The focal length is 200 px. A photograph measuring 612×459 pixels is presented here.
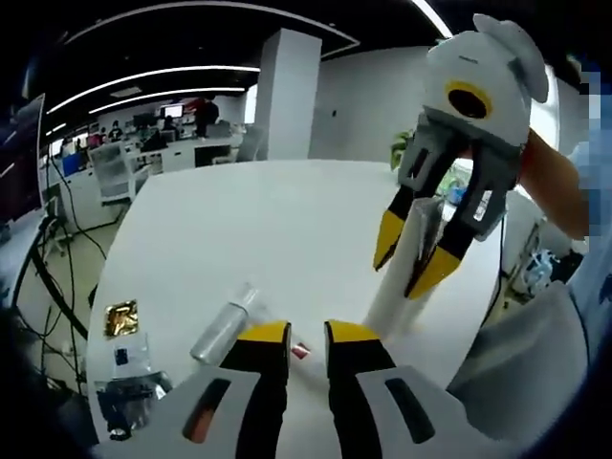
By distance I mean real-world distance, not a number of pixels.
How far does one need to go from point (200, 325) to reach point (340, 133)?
369.8cm

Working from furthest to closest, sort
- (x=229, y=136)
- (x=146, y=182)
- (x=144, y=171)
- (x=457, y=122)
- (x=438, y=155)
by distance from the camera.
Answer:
(x=229, y=136), (x=144, y=171), (x=146, y=182), (x=438, y=155), (x=457, y=122)

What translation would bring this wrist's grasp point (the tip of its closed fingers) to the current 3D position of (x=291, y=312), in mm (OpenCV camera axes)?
(-22, 57, 123)

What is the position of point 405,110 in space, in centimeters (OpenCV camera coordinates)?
(136.3, -168.7, 228.2)

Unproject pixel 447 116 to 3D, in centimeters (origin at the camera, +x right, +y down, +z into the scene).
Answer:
(8.6, -7.1, 9.0)

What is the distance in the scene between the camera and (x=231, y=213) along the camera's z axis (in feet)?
1.573

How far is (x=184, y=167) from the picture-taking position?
1.908m

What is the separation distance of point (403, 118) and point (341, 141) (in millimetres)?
1263

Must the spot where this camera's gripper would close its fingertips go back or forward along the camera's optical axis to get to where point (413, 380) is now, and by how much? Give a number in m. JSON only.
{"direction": "back", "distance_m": 0.077}

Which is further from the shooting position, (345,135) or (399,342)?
(345,135)

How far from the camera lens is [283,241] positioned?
393 millimetres

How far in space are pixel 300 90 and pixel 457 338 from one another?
3.331m

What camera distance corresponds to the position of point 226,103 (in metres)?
4.065

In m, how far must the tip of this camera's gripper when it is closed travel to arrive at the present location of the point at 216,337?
0.120

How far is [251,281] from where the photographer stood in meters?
0.288

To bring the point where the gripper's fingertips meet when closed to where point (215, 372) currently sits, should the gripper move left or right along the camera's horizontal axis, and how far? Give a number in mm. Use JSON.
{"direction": "left", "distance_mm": 29}

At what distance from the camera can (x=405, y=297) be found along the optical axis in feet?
0.455

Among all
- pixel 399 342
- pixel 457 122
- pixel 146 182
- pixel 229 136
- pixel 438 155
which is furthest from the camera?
pixel 229 136

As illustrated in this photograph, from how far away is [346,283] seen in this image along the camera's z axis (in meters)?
0.307

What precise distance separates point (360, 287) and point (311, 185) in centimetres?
53.2

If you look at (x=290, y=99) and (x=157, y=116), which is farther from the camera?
(x=157, y=116)

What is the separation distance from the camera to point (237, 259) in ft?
1.080

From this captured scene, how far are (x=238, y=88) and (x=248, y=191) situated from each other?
18.017 ft

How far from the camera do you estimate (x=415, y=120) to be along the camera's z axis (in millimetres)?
2219

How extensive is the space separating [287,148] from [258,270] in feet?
9.717

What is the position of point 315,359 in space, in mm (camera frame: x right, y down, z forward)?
(5, 124, 165)

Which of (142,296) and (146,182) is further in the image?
(146,182)
